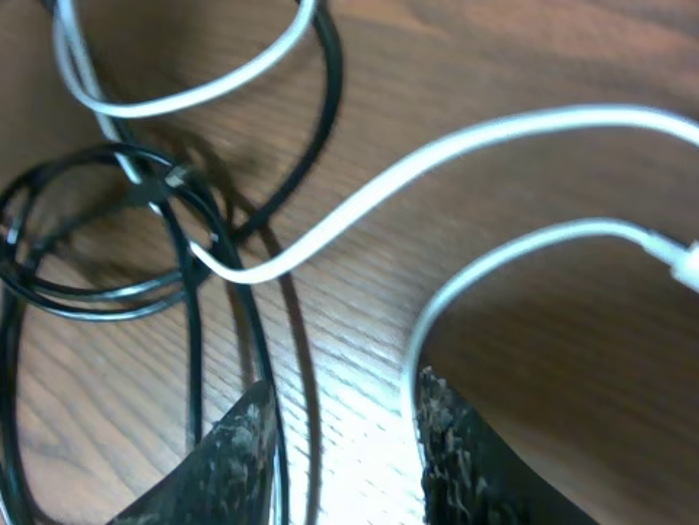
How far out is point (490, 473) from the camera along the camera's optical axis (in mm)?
62

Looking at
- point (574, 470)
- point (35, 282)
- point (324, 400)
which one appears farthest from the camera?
point (35, 282)

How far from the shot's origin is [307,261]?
5.81 inches

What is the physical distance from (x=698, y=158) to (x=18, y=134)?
0.258 m

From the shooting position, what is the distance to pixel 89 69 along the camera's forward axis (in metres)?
0.176

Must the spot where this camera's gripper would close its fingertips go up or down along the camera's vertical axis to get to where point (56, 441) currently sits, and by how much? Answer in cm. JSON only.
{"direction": "down", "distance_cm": 3.4}

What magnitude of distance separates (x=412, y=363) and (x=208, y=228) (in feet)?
0.275

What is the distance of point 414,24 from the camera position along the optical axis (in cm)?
14.4

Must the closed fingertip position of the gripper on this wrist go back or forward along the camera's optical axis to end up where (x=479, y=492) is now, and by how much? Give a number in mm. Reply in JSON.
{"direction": "back", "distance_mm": 33}

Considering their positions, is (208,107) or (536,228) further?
(208,107)

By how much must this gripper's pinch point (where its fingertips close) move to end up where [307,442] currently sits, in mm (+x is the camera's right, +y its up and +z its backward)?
(-10, -19, -45)

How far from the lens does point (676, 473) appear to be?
0.348 ft

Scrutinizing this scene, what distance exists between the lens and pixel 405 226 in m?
0.137

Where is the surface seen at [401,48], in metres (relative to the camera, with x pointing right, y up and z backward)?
(0.016, 0.066, -0.145)

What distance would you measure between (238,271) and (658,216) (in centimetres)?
11.4

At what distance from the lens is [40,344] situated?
18.9 cm

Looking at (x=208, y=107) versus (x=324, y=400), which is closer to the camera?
(x=324, y=400)

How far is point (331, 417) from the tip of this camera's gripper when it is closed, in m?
0.044

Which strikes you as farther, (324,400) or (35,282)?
(35,282)

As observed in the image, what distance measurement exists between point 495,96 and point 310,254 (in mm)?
70

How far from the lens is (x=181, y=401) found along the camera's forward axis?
0.520ft

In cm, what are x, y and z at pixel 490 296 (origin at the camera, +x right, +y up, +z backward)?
(3.7, -0.9, -12.6)

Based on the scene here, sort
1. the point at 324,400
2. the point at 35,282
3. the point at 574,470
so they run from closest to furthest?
the point at 574,470 < the point at 324,400 < the point at 35,282

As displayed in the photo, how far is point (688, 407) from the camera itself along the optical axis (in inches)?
4.21

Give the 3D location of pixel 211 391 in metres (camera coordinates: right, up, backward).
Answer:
(-0.045, -0.042, -0.154)

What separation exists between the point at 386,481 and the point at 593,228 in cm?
8.6

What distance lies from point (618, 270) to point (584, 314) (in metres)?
0.013
